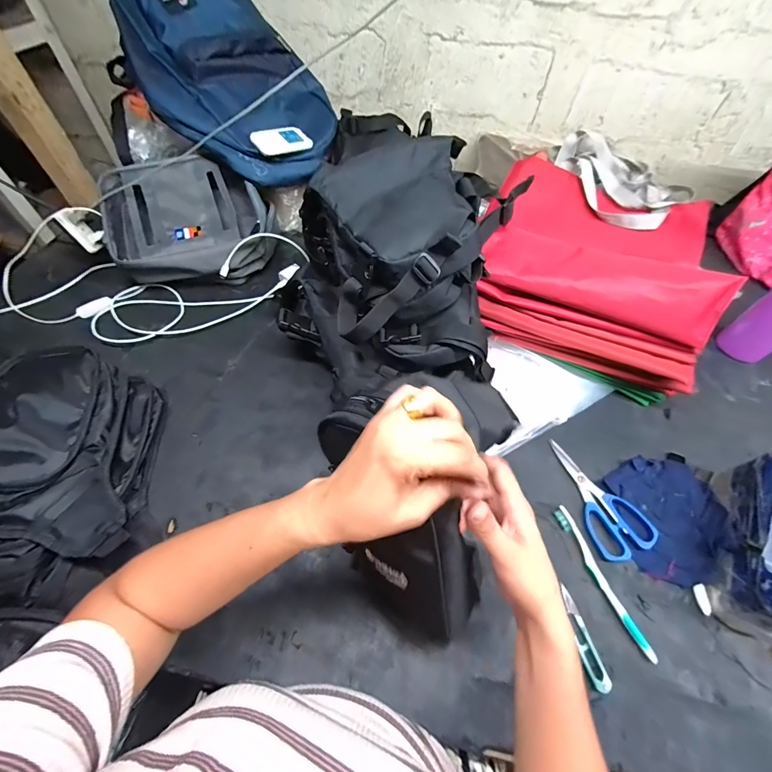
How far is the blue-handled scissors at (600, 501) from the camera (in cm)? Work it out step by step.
Edges: (549, 441), (655, 545)
Real size parallel to the image plane ≈ 21.3 cm
Size in the image = sqrt((655 - 549)^2 + (545 - 441)^2) = 148 px
Focal length ≈ 350 px
Distance from the camera = focal length * real size / size in the image = 350 * 21.3 / 148 = 50.4 cm
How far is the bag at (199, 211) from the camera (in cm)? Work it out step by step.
Edges: (101, 219), (272, 219)
Real size parallel to the image plane ≈ 34.2 cm
Size in the image = 272 - 101 = 171 px
Distance from the camera = focal length * real size / size in the image = 350 * 34.2 / 171 = 70.0 cm
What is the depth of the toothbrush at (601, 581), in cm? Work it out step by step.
Edges: (557, 507), (655, 664)
Real size parallel to the image plane ≈ 23.4 cm
Size in the image = sqrt((655 - 557)^2 + (664 - 507)^2) = 185 px
Distance from the camera = focal length * real size / size in the image = 350 * 23.4 / 185 = 44.3 cm
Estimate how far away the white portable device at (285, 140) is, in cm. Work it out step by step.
Edges: (254, 146), (311, 139)
Real size parallel to the image plane ≈ 11.2 cm
Size in the image = sqrt((311 - 254)^2 + (146 - 139)^2) = 57 px
Distance from the camera = focal length * real size / size in the image = 350 * 11.2 / 57 = 68.8 cm
